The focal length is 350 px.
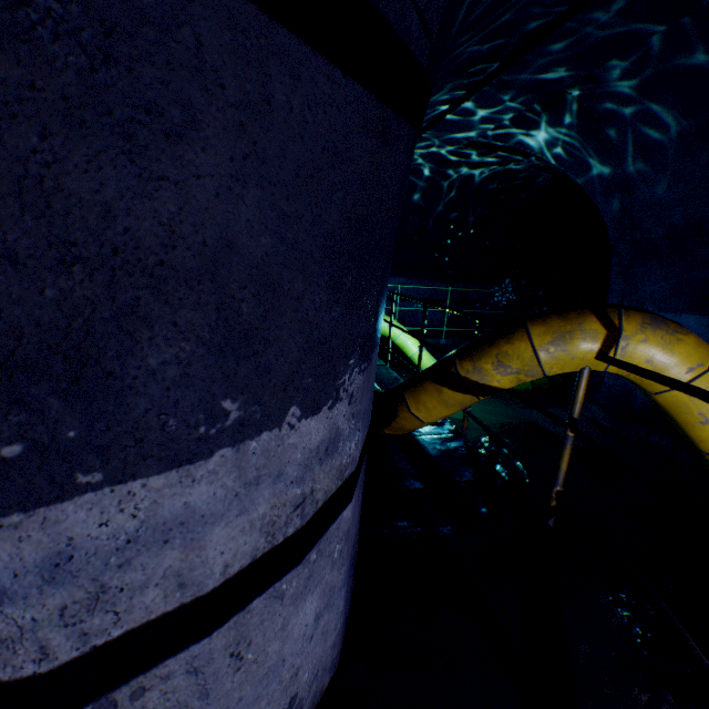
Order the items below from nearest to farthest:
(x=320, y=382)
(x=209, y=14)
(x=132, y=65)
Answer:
(x=132, y=65), (x=209, y=14), (x=320, y=382)

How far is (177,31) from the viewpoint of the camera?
47 cm

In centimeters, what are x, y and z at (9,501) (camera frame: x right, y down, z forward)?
(-50, 21, 51)

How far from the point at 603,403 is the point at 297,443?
6.28 meters

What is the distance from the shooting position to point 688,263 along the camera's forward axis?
4.43 m

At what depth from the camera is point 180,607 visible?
74cm

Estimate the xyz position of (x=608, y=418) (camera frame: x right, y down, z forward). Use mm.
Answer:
(3886, 974, 5418)

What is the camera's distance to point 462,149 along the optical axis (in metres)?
6.36

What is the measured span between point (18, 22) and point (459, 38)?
3.28m

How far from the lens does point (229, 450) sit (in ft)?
2.40

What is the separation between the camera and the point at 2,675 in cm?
59

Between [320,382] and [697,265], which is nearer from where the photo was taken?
[320,382]

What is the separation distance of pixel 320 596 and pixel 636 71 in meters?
5.41

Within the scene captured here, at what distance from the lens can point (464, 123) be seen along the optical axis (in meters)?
5.25

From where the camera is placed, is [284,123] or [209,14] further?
[284,123]

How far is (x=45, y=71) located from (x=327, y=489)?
1041 mm

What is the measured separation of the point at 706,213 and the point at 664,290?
993 millimetres

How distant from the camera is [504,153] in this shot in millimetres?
6449

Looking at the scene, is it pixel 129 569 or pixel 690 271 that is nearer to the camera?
pixel 129 569

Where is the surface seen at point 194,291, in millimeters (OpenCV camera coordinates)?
(-266, -104, 589)

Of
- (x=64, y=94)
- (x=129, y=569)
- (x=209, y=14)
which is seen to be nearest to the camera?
(x=64, y=94)

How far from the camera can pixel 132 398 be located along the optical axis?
578mm

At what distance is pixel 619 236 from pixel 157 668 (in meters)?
6.65
